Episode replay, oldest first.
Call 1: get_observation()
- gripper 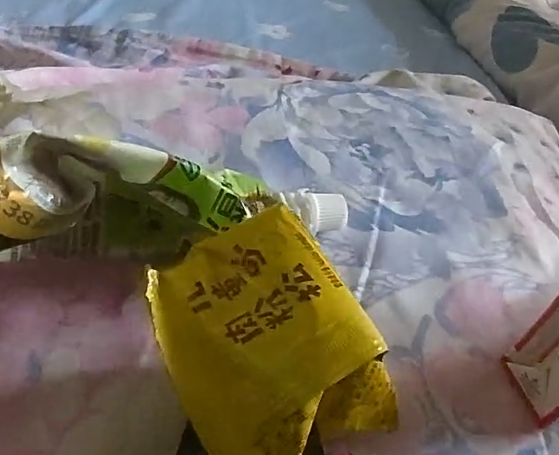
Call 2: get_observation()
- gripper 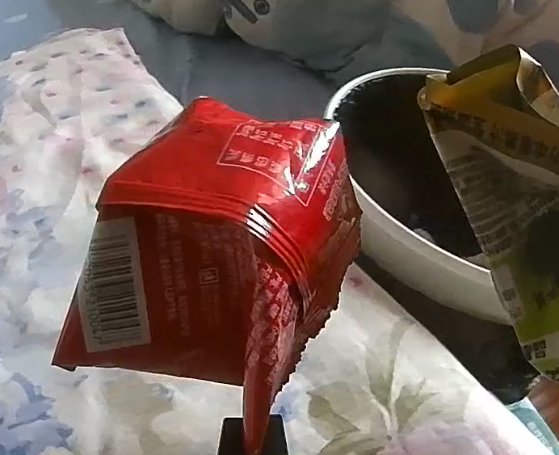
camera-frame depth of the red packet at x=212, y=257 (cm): 9.7
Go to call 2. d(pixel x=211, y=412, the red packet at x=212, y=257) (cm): 9.3
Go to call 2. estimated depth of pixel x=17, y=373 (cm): 17.1
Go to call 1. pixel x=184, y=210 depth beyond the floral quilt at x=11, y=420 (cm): 3.5
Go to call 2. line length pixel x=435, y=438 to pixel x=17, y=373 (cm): 16.4
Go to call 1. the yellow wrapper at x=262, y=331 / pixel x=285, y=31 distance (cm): 49.7
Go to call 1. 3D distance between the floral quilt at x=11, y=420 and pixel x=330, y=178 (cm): 16.3
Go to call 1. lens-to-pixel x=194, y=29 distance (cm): 50.0
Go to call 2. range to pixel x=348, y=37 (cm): 46.3
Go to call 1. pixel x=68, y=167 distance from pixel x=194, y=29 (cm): 41.2
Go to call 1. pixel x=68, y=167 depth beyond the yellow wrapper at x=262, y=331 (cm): 3.3
